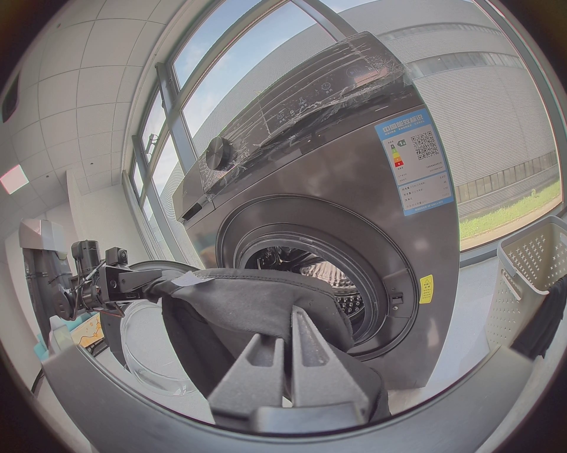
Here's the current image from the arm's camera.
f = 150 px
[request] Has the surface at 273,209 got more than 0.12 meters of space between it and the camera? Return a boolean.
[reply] true
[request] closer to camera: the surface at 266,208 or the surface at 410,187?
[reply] surface at 410,187
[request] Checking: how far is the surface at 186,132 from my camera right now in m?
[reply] 1.224
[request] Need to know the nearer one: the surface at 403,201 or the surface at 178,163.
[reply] surface at 403,201
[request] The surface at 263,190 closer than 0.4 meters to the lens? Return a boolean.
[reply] true
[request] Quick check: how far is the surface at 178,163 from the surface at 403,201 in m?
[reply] 2.016
